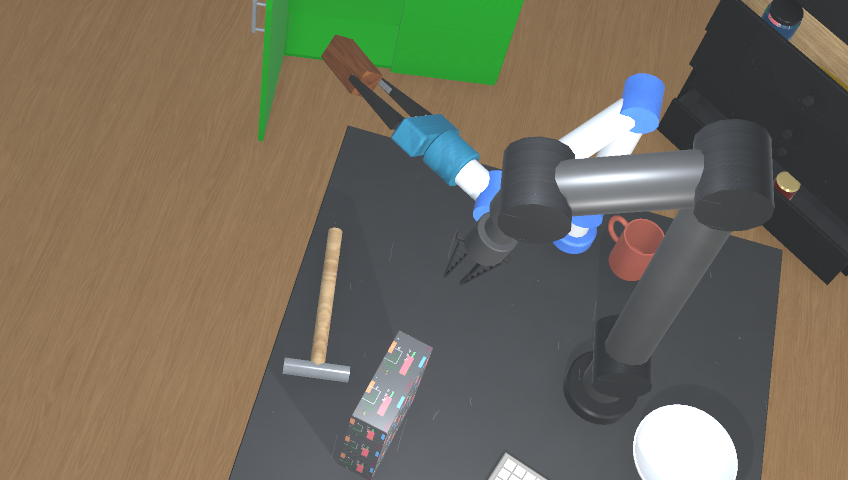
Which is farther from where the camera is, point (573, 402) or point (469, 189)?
point (573, 402)

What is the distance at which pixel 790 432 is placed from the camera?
302.8 cm

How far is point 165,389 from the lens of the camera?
2.84 m

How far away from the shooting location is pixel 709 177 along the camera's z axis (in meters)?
1.48

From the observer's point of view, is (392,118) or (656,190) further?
(392,118)

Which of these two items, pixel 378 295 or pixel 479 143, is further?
pixel 479 143

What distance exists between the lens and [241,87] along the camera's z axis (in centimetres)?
329.3

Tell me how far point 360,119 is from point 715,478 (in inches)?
63.02

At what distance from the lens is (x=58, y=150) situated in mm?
3110

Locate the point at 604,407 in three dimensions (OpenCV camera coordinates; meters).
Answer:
(0.305, 0.283, 2.055)

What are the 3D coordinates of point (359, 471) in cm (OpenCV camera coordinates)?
(-10.4, 37.2, 195.2)

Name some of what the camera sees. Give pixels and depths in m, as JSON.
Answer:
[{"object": "hammer", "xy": [323, 322], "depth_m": 2.065}, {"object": "box", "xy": [384, 405], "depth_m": 1.800}]

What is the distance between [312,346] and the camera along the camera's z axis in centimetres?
205.1

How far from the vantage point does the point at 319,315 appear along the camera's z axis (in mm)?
2073

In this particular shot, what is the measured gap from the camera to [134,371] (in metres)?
2.85

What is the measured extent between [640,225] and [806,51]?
108.4 centimetres

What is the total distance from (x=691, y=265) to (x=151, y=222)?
5.750ft

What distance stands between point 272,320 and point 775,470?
128.1 cm
